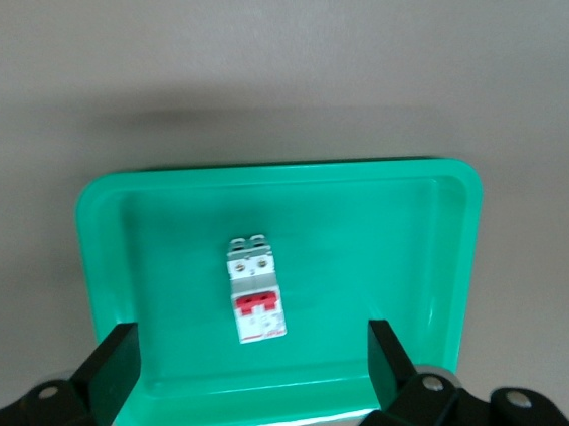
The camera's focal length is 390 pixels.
Where's the tray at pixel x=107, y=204 relative to the claw, left or right? Use a full sentence.
To line up with the tray, the gripper must shift left.

my fingertips and the breaker, less than 6 centimeters apart? Answer yes or no.
No

Along the gripper's forward direction, how far do the fingertips have left to the tray? Use a full sentence.
Measured along the approach axis, the fingertips are short of the tray by 14.5 centimeters.

Looking through the gripper camera, what's the vertical distance between the gripper's aim line and the tray? Use a full sentence.
On the wrist cam picture, the tray is away from where the fingers aim, vertically, by 2.9 centimeters up.

